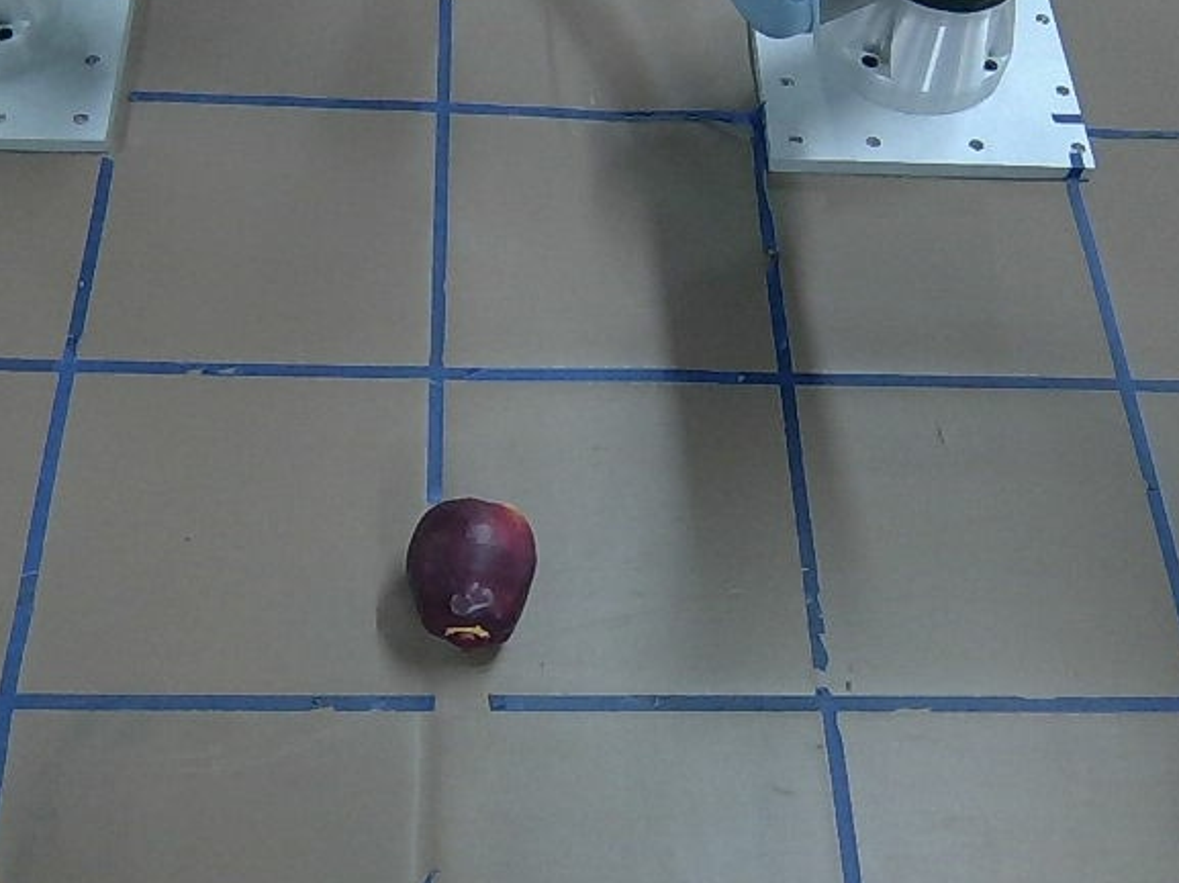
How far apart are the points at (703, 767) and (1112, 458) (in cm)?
36.3
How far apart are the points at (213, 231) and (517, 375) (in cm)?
25.3
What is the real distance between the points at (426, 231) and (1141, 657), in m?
0.561
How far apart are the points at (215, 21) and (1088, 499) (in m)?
0.752
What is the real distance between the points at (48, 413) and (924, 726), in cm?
59.6
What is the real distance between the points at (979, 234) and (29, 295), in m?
0.684
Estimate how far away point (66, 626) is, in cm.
86.7
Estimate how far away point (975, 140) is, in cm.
108.9
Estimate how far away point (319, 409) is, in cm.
95.1
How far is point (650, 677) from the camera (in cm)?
86.6
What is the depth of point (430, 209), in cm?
103.5
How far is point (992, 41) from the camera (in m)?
1.076
